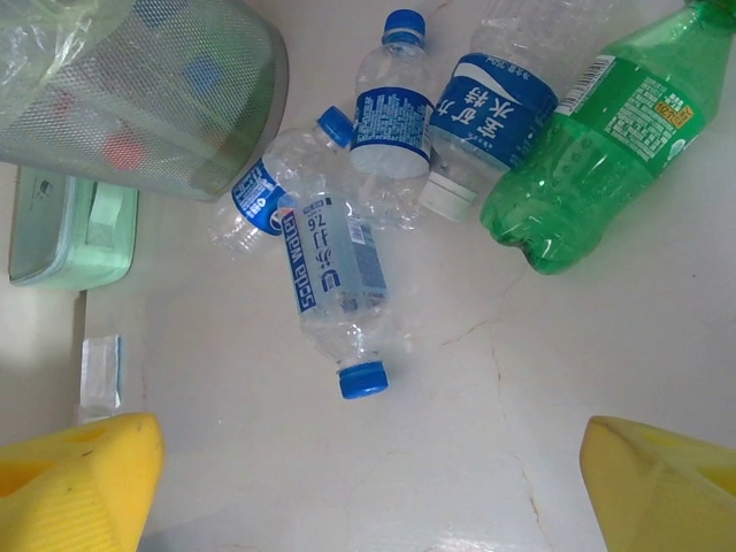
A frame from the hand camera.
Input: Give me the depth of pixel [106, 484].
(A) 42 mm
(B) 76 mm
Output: B
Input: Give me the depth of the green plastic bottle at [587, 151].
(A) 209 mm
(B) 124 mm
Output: A
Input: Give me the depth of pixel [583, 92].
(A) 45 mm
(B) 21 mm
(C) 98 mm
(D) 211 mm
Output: D
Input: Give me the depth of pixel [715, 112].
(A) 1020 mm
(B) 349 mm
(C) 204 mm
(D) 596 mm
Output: C
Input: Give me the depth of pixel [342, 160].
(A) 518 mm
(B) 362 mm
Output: B
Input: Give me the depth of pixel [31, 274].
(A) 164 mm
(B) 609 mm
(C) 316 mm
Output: B
